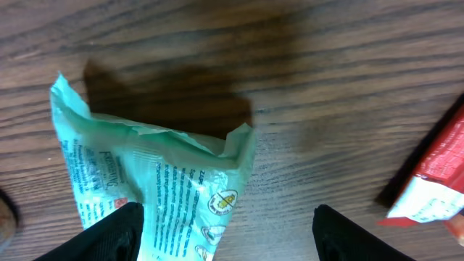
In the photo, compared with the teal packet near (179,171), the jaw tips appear lower.
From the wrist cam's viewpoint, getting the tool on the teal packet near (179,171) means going up.
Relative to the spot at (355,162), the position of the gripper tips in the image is lower.
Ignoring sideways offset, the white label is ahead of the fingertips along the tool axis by 0.015 m.
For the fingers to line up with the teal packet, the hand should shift 0.018 m left.
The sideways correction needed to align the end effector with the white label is 0.094 m right.
